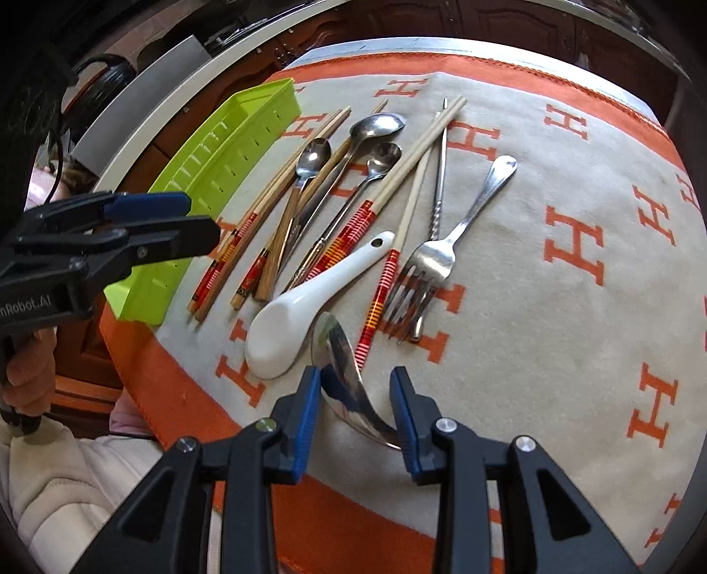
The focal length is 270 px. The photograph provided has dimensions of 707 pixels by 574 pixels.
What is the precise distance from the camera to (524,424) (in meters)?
0.104

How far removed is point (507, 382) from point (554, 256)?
79 mm

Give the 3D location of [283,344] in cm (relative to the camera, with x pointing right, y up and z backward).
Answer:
(-3.9, -2.2, -14.3)

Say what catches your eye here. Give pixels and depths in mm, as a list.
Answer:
- fork (435, 261): 135 mm
- white ceramic spoon (286, 318): 142 mm
- orange-bordered cloth (574, 309): 112 mm
- steel spoon (342, 375): 108 mm

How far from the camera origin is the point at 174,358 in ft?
0.605

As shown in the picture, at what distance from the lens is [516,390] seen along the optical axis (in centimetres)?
11.1

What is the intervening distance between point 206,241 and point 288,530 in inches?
6.55

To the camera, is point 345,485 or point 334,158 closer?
point 345,485

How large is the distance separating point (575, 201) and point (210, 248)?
0.223 m

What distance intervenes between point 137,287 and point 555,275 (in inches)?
11.68

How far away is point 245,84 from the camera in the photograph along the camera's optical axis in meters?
0.420

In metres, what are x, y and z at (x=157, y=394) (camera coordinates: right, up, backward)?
(-0.171, -0.078, -0.179)

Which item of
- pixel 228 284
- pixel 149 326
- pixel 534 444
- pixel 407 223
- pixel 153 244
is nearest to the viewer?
pixel 534 444

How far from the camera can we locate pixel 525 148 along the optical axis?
15.2 cm

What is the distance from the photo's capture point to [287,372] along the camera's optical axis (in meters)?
0.150

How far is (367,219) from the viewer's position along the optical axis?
0.162m

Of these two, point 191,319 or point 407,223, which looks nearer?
point 407,223

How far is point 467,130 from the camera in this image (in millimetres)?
172
